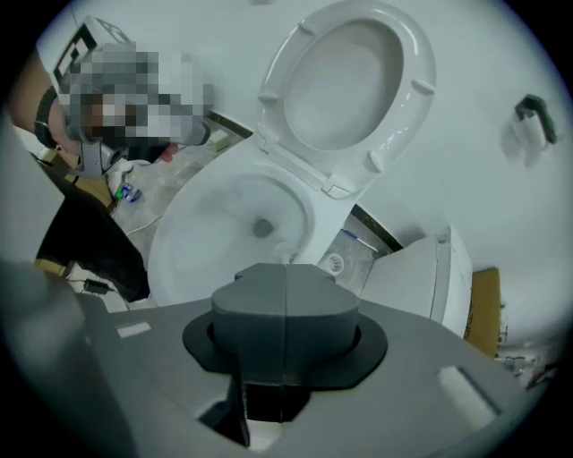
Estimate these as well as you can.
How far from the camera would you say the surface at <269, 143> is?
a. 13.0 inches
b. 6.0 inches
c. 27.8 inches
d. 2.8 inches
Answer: a.
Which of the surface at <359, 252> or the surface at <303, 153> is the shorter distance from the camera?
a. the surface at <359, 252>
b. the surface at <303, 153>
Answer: b.
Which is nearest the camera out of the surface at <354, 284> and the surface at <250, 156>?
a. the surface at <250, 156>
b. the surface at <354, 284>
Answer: a.
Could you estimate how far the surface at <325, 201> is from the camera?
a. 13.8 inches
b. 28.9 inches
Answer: a.
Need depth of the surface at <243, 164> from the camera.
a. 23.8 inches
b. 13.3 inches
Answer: b.
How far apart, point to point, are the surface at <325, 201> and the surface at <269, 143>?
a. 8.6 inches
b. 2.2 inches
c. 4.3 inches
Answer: a.
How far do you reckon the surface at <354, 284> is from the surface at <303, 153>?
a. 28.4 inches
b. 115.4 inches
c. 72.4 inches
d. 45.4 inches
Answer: a.
